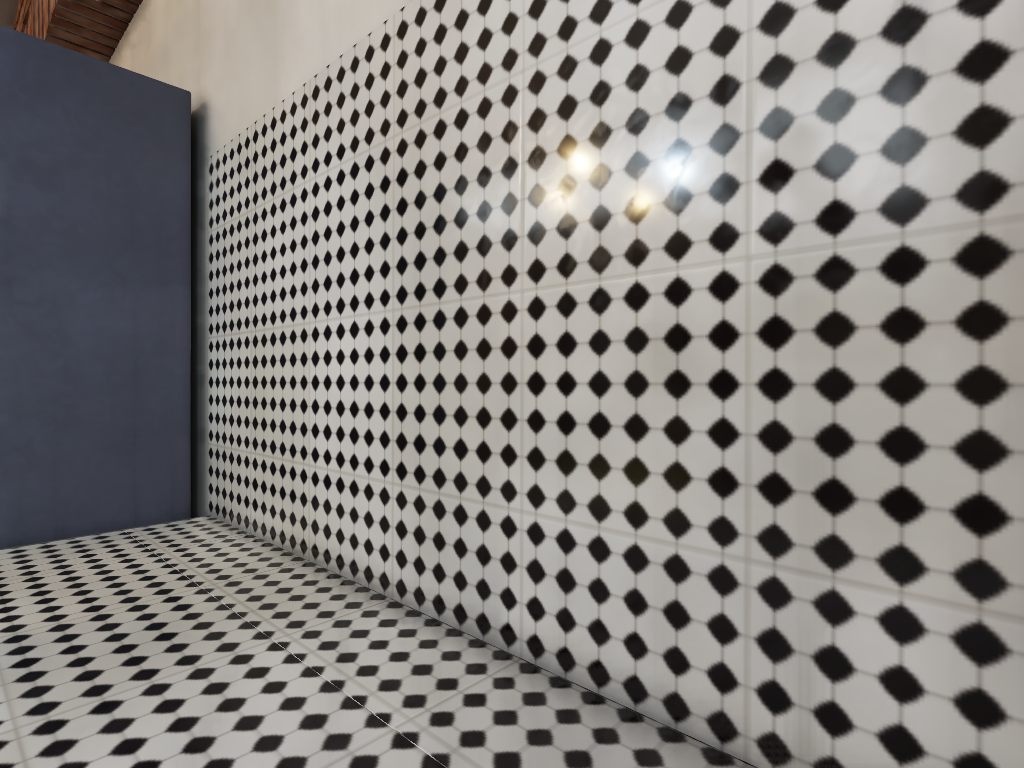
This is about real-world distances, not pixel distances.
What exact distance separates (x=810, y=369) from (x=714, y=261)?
0.096 metres

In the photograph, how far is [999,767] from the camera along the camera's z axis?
278 mm

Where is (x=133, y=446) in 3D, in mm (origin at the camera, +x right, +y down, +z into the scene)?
(-676, 112, 980)

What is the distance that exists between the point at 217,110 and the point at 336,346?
0.638 m

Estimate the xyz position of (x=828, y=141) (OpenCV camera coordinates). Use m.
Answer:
(0.190, -0.146, 0.330)

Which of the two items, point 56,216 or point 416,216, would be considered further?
point 56,216

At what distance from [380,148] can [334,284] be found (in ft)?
0.599

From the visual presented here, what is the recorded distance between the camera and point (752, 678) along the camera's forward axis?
0.360 metres

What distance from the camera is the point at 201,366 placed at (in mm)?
1082

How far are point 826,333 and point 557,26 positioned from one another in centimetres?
34.4

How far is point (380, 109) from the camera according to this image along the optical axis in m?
0.651

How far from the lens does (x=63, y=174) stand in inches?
35.69

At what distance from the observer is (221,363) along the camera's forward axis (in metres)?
0.994

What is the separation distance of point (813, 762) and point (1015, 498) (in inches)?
7.75

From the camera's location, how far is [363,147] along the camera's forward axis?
2.217 ft

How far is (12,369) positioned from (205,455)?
1.058 feet

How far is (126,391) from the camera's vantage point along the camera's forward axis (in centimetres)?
97.2

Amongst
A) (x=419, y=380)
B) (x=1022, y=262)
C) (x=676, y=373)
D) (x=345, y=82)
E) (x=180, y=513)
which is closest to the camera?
(x=1022, y=262)

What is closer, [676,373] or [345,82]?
[676,373]

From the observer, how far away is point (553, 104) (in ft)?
1.552

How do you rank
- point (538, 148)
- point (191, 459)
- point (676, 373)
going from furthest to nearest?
point (191, 459) > point (538, 148) > point (676, 373)

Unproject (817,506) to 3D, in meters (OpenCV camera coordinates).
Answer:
(0.186, 0.075, 0.334)

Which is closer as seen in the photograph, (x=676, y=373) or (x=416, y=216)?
(x=676, y=373)
